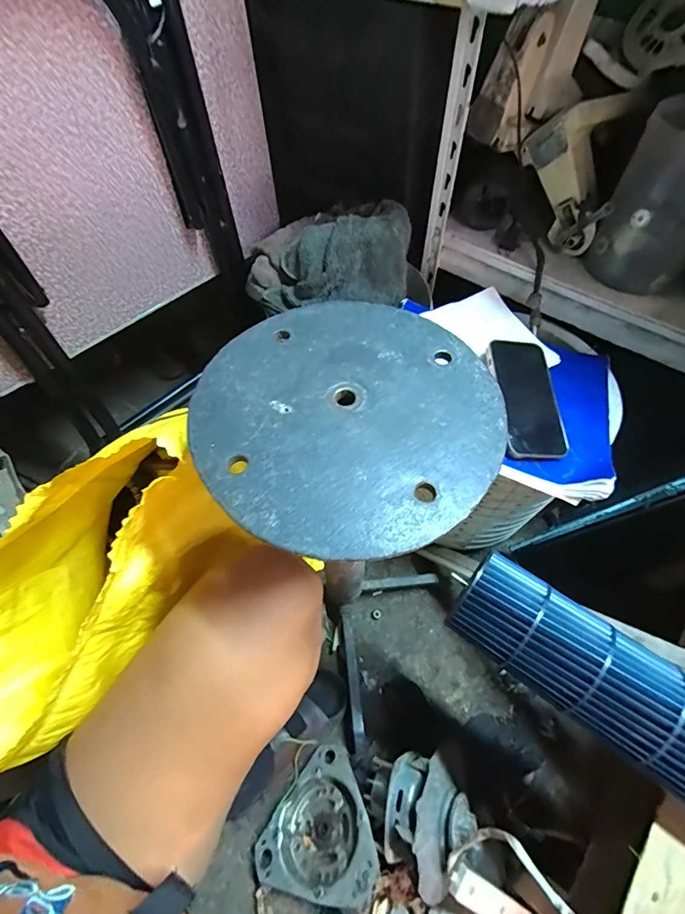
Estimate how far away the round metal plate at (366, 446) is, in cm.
28.8
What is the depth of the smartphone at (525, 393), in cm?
52.1
